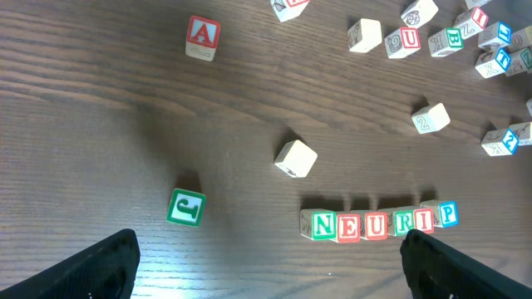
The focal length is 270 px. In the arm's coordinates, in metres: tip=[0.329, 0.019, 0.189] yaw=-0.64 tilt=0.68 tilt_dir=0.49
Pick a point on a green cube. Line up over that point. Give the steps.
Green cube: pixel (187, 203)
Going straight down, the gripper lands at: (204, 208)
Offset right in the image: about -0.019 m
Offset up in the image: about 0.007 m
Image right, in the arm's axes = (cos(yaw), sin(yaw)) = (cos(-0.64), sin(-0.64)) = (0.802, -0.597)
Image up, in the arm's axes = (-sin(yaw), cos(yaw)) = (0.597, 0.802)
Move = offset right * image right + offset up * image up = -0.019 * (0.802, -0.597) + 0.007 * (0.597, 0.802) = (-0.011, 0.017) m
New position = tip + move = (0.329, 0.019) + (-0.011, 0.017) = (0.318, 0.036) m
Distance to move = sqrt((-0.011)^2 + 0.017^2) = 0.02025 m
Lined up before the move (within 0.02 m)? 0.02025 >= 0.02, so no
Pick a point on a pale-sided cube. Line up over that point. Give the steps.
Pale-sided cube: pixel (364, 33)
Going straight down, the gripper lands at: (204, 208)
Offset right in the image: about 0.181 m
Offset up in the image: about 0.213 m
Image right, in the arm's axes = (cos(yaw), sin(yaw)) = (cos(-0.64), sin(-0.64)) = (0.802, -0.597)
Image up, in the arm's axes = (-sin(yaw), cos(yaw)) = (0.597, 0.802)
Move = offset right * image right + offset up * image up = 0.181 * (0.802, -0.597) + 0.213 * (0.597, 0.802) = (0.272, 0.063) m
New position = tip + move = (0.329, 0.019) + (0.272, 0.063) = (0.601, 0.082) m
Distance to move = sqrt(0.272^2 + 0.063^2) = 0.279 m
Lined up before the move (within 0.02 m)? 0.279 >= 0.02, so no
